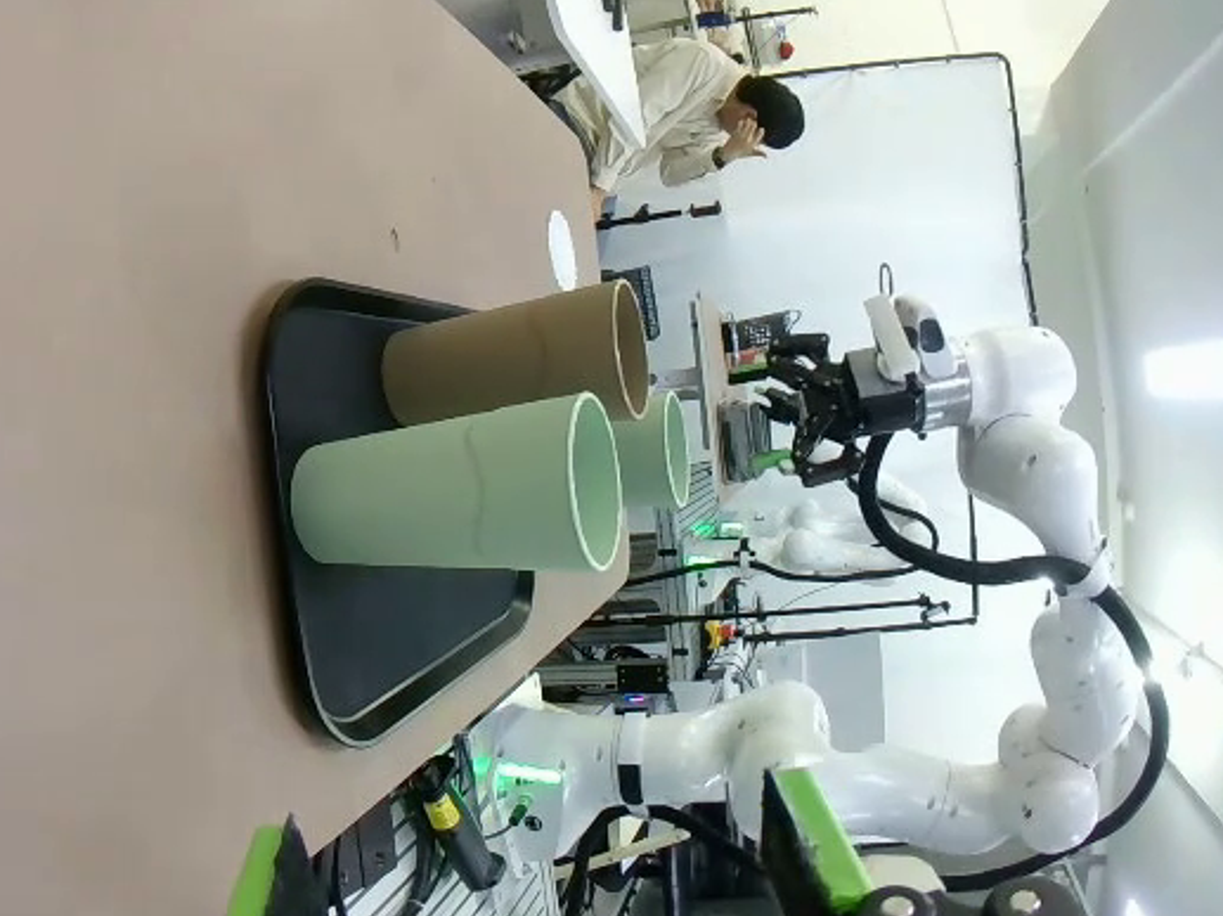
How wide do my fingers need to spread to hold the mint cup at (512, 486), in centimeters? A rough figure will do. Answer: approx. 7cm
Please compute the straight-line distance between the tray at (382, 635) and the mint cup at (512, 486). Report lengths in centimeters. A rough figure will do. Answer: approx. 18cm
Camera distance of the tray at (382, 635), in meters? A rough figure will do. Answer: approx. 0.51m
